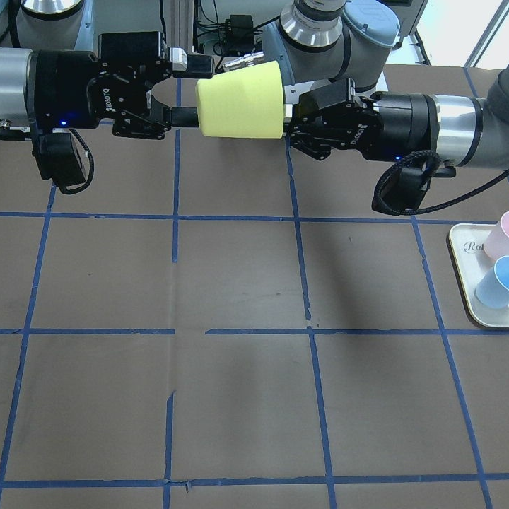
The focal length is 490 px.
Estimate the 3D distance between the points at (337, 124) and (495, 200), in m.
0.681
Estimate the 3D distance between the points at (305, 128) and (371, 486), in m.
0.545
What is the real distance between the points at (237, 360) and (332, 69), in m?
0.585
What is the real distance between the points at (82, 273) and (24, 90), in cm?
47.9
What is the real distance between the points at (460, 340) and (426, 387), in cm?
11.5
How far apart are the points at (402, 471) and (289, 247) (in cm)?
42.1
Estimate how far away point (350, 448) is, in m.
0.769
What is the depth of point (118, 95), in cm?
48.2
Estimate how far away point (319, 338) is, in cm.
85.8
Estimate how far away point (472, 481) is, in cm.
75.2
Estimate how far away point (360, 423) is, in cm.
79.4
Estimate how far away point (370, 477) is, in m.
0.748
